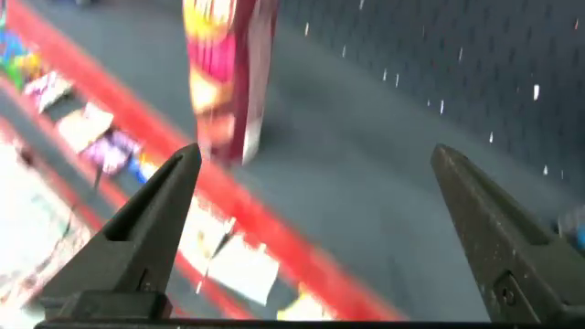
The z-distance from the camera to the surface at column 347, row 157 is 13.6 in.
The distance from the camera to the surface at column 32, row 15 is 15.6 in.
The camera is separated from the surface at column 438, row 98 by 17.2 in.
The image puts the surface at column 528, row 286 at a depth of 2.9 in.
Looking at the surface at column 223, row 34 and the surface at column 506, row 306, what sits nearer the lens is the surface at column 506, row 306.
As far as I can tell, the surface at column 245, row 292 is 24.7 in from the camera.
